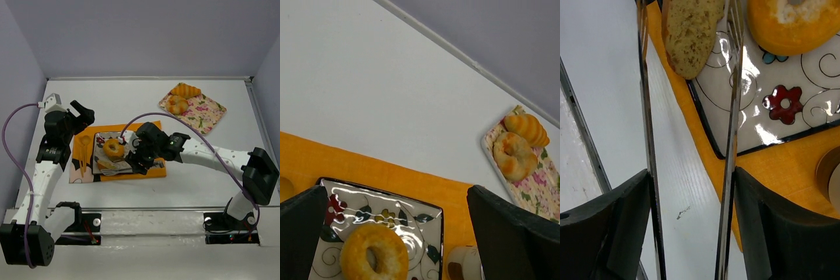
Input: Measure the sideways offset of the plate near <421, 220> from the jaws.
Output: Best guess: 2.8 cm right.
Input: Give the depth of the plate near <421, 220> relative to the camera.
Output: Around 39.6 cm.
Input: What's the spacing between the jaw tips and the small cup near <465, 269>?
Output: I estimate 28.6 cm.
